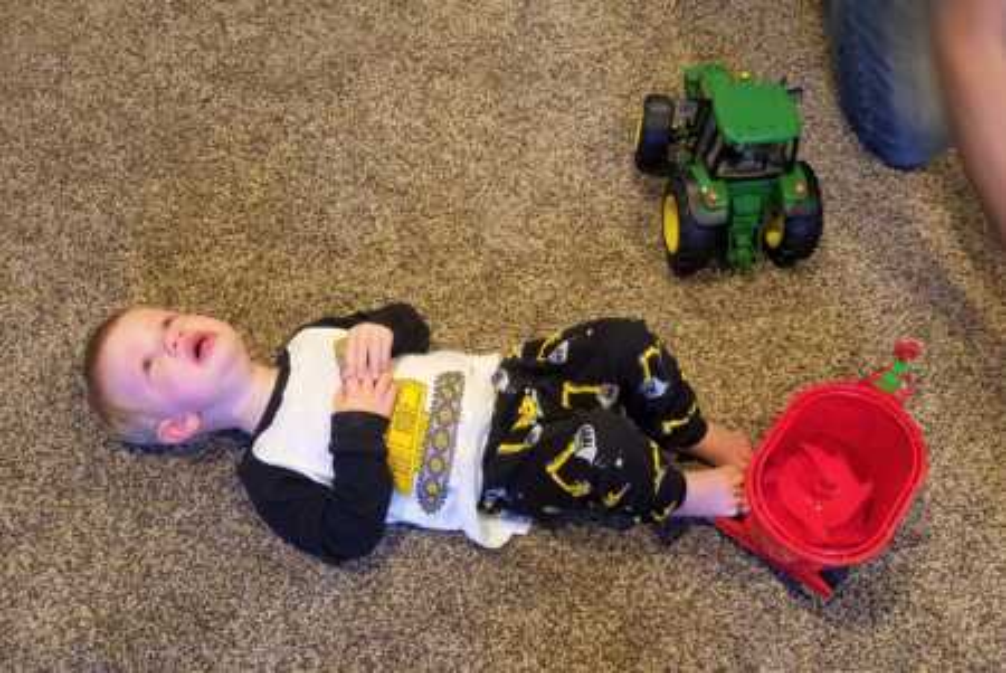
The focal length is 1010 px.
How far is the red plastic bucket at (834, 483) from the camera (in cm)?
113.4
